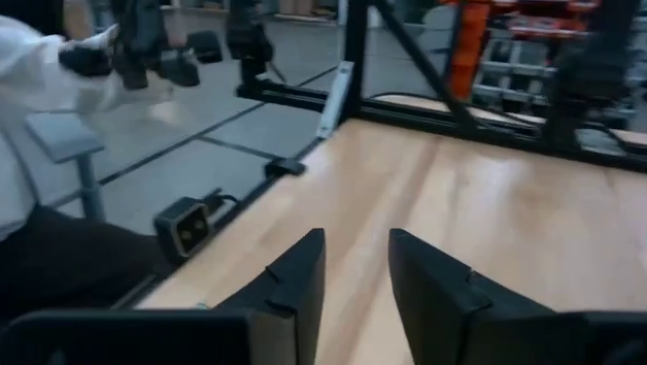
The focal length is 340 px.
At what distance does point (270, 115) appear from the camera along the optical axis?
2780mm

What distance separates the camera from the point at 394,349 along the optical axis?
0.256 meters

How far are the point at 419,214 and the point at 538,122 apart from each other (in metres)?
0.344

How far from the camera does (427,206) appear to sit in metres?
0.414

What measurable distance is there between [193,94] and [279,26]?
2.520 m

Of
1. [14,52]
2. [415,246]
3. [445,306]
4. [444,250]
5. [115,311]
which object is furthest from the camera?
[14,52]

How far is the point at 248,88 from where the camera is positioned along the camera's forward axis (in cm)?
71.6

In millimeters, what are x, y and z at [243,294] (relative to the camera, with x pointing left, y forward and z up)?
(15, 64, -21)

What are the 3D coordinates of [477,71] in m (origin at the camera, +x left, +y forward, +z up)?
(-0.926, 2.000, 0.666)

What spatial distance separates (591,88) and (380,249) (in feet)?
1.299

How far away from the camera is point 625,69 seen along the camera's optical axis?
44.3 centimetres

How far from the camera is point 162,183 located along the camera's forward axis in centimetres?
189.5

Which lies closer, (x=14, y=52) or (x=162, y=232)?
(x=162, y=232)

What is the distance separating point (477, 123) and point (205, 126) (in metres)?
2.371

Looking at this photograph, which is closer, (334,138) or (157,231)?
(157,231)

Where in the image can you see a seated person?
(6,167)

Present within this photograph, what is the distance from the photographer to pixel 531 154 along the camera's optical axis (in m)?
0.538

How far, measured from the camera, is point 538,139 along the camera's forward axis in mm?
537
